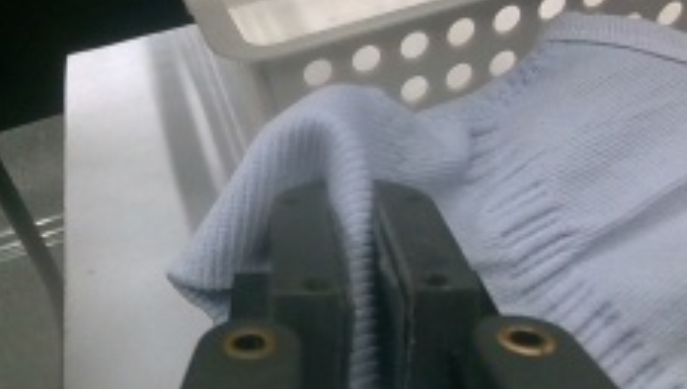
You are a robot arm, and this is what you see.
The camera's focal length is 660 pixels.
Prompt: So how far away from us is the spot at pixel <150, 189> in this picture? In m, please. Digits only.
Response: 0.271

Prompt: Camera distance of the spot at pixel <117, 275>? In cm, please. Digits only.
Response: 23.8

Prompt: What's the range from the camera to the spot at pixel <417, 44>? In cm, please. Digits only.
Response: 19.8

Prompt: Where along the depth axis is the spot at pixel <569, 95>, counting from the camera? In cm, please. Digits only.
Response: 18.7

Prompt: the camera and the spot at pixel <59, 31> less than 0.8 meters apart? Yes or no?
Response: No.

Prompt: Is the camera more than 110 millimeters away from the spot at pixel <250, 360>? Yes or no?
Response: No.

